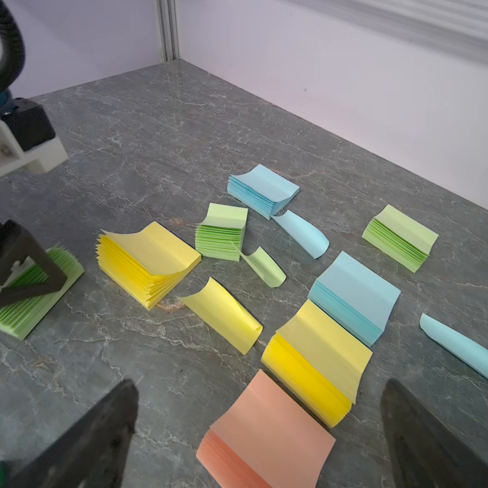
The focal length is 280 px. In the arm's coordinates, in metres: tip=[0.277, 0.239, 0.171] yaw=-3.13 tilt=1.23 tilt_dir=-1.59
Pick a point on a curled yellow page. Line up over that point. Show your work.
Curled yellow page: pixel (211, 302)
Going straight down, the gripper lands at: (240, 457)
Error right in the image ~ -0.035 m
Error up in the image ~ 0.126 m
Image right, in the arm's axes = (cos(yaw), sin(yaw)) = (cos(-3.13), sin(-3.13)) = (-1.000, -0.012)
Image up, in the arm's axes = (-sin(yaw), cos(yaw)) = (0.012, -1.000)
Move = error right * image right + error up * image up = -0.035 * (-1.000, -0.012) + 0.126 * (0.012, -1.000) = (0.037, -0.126) m
Target = tip + move = (0.277, 0.239) + (0.037, -0.126) = (0.314, 0.113) m
Length of the move = sqrt(0.037**2 + (-0.126)**2) = 0.131 m
Already lined up (within 0.02 m)? 0.131 >= 0.02, so no
